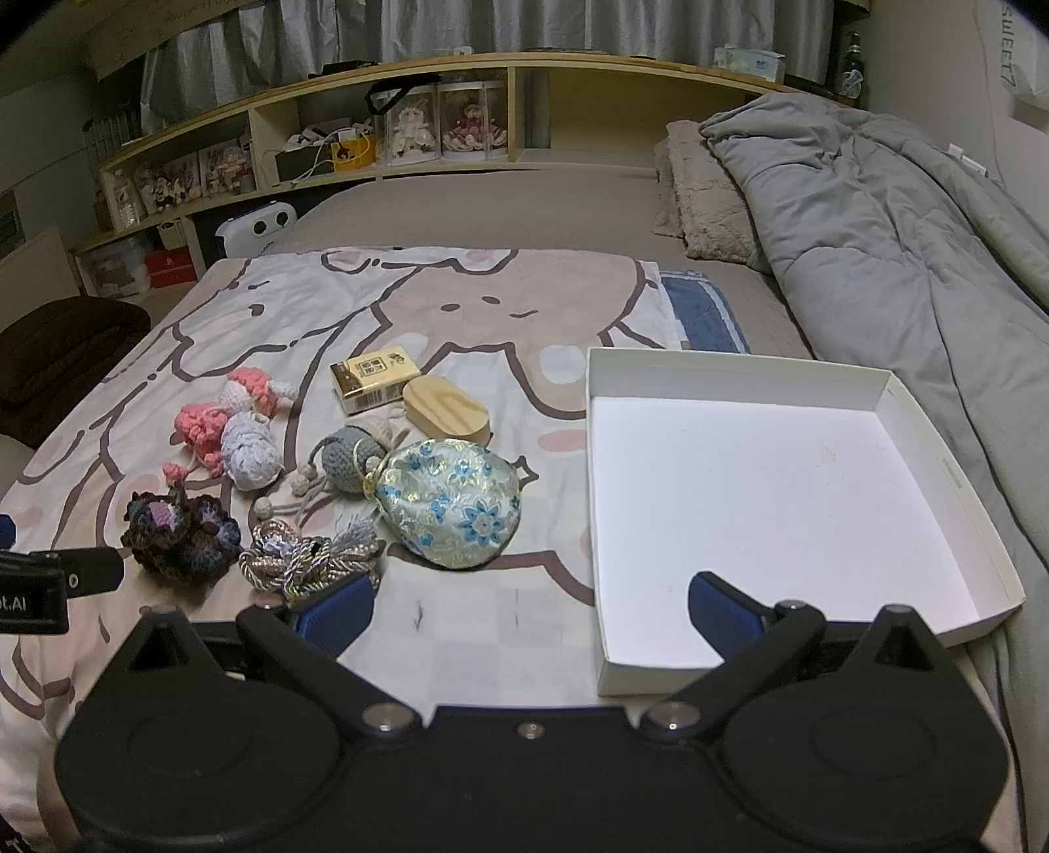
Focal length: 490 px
Q: How wide is the floral pouch at pixel (446, 496), so I know how far to open the claw? Report lengths in millimeters. A rough figure will do. Just the number.
A: 95
Q: Which of the white box at pixel (810, 481) and the pillow at pixel (715, 217) is at the greater distance from the camera?
A: pillow
Q: Distance of the floral pouch at pixel (446, 496) from the lens? Report lengths in millimeters. A rough figure will do. Just the number.
A: 308
